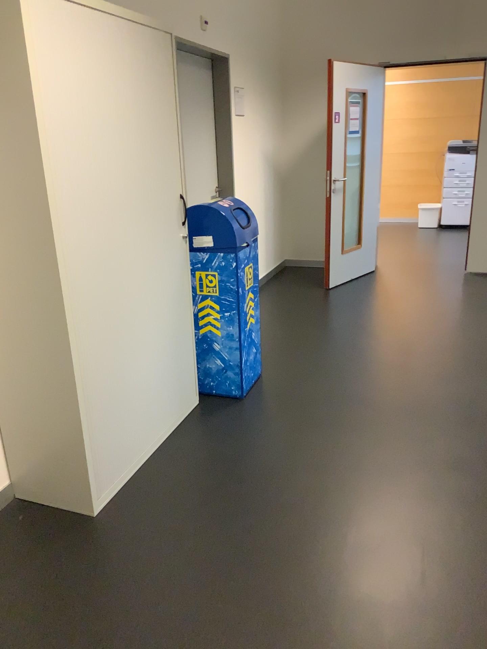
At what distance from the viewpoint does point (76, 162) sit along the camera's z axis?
185 centimetres

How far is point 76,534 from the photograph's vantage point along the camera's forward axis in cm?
203

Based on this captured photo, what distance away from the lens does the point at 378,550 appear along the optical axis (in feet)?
6.23

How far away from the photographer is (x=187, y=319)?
2.83 metres

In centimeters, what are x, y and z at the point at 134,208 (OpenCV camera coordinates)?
(-45, -45, 223)

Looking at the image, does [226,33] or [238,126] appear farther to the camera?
[238,126]

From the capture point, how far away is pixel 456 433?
2615mm

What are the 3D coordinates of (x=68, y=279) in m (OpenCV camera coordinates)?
(-0.60, -0.13, 1.86)

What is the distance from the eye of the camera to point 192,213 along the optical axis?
2715mm

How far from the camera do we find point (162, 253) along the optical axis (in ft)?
8.20

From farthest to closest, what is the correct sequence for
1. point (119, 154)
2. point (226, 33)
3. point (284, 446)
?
point (226, 33)
point (284, 446)
point (119, 154)

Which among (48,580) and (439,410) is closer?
(48,580)

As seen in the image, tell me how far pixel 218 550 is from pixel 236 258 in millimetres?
1543

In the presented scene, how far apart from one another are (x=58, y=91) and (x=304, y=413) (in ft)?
6.33

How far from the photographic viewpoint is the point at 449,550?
190 cm

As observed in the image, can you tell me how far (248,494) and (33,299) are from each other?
3.79 feet

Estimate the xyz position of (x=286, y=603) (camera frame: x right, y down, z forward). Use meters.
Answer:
(0.14, 0.91, 1.71)

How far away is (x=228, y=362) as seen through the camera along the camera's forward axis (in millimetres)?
3049

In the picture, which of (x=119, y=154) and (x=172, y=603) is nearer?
(x=172, y=603)

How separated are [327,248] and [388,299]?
0.73 meters

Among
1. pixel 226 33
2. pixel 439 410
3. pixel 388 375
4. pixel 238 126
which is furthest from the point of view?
pixel 238 126

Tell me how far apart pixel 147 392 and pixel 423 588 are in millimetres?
1363

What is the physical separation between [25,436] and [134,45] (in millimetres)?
1606
